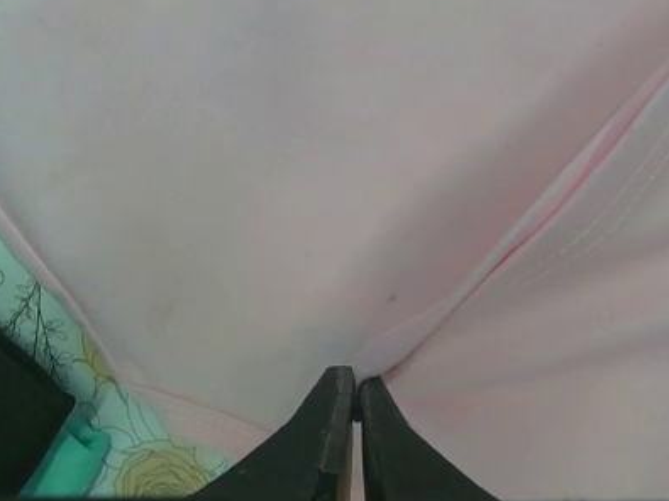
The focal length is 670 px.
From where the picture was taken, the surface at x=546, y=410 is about 19.9 centimeters away.
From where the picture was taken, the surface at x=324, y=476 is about 8.4 centimeters away.
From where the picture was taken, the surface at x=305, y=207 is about 22.0 centimeters away.
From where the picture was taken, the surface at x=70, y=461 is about 22.4 centimeters away.
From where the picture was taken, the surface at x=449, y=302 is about 20.3 centimeters away.
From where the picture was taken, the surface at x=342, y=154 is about 21.7 centimeters away.
